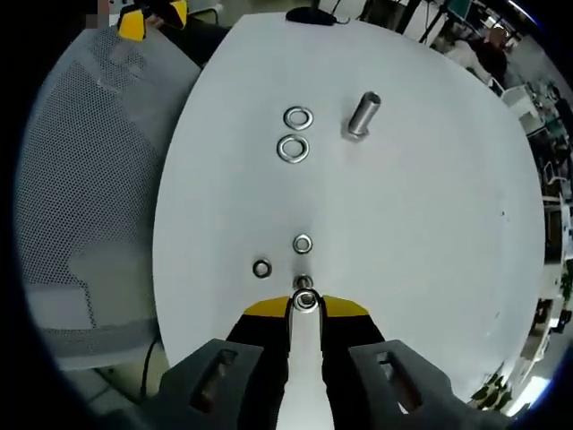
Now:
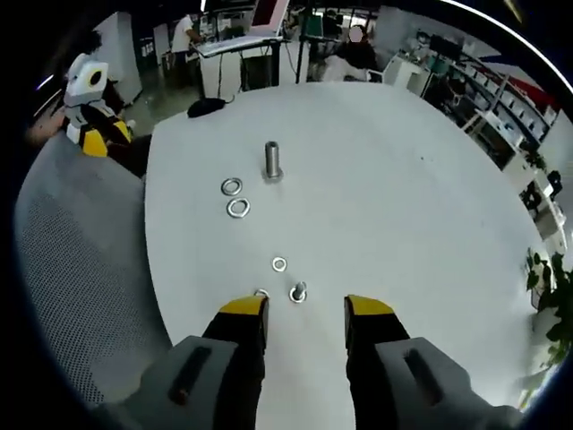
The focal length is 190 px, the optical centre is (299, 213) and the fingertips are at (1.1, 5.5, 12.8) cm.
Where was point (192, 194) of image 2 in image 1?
[248, 107]
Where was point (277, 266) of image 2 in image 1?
[300, 246]
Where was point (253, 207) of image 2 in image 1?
[312, 157]
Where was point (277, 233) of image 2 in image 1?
[321, 205]
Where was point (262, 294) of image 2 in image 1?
[265, 268]
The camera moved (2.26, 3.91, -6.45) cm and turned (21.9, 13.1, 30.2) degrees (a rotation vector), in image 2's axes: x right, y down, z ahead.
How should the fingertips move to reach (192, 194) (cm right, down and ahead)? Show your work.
Same point in image 1: (248, 107)
Lens distortion: too large to triangulate
Estimated depth ≈ 28.3 cm
Right of the camera ≈ -18.0 cm
Down from the camera ≈ -3.2 cm
Offset = (right, down, depth) − fingertips = (-18.0, -3.2, 28.3) − (1.1, 5.5, 12.8) = (-19.1, -8.7, 15.5) cm
Is that point where the fingertips would close? no
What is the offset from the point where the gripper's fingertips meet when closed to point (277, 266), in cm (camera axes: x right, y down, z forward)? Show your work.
Same point in image 1: (300, 246)
Lens distortion: small
Without the rotation = (300, 246) rotated by (-21.9, -13.1, -30.2) degrees = (295, 334)
Parallax in y = 334 − 266 = 68 px
Pixels from centre = 334 − 213 = 121 px
Depth = (focal length × move down − pixels from centre × move ahead) ÷ parallax = (190 × 3.91 − 121 × (-6.45)) ÷ 68 = (742.9 − (-780.45)) ÷ 68 = 1523.35 ÷ 68 = 22.4 cm
Right of the camera ≈ -2.6 cm
Down from the camera ≈ 6.4 cm
Offset = (right, down, depth) − fingertips = (-2.6, 6.4, 22.4) − (1.1, 5.5, 12.8) = (-3.7, 0.9, 9.6) cm
Is that point where the fingertips would close? no
